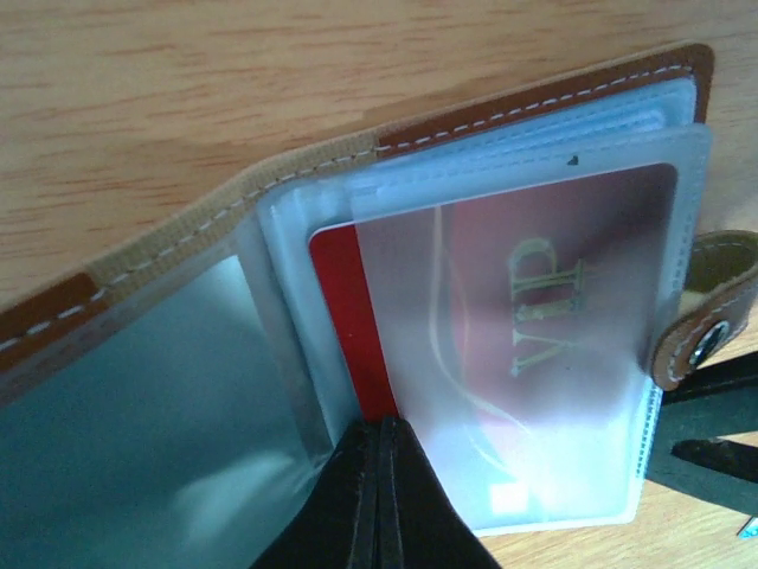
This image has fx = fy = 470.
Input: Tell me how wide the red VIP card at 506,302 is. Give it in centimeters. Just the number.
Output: 5.4
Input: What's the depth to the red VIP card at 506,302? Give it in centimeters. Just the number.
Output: 7.7
